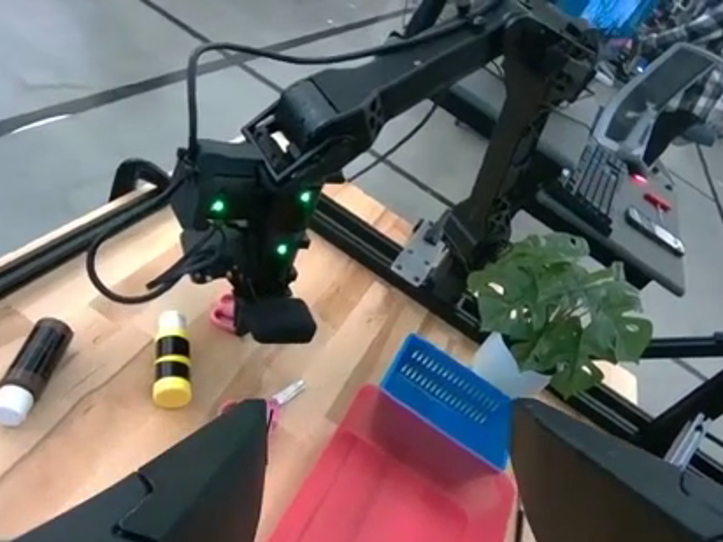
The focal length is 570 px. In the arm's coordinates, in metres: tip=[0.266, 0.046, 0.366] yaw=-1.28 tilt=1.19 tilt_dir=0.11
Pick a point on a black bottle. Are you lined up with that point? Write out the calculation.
Black bottle: at (30, 370)
Going straight down, the gripper lands: below the image
Offset right in the image ≈ -0.135 m
Offset up in the image ≈ 0.242 m
Image right, in the arm's axes = (cos(yaw), sin(yaw)) = (cos(-1.28), sin(-1.28)) = (0.287, -0.958)
Image up, in the arm's axes = (-sin(yaw), cos(yaw)) = (0.958, 0.287)
Move = offset right · image right + offset up · image up = -0.135 · (0.287, -0.958) + 0.242 · (0.958, 0.287) = (0.193, 0.199) m
New position = tip + move = (0.266, 0.046) + (0.193, 0.199) = (0.459, 0.245) m
Distance to move = √(0.193² + 0.199²) = 0.277 m
Lined up (within 0.02 m)? 0.277 ≥ 0.02, so no
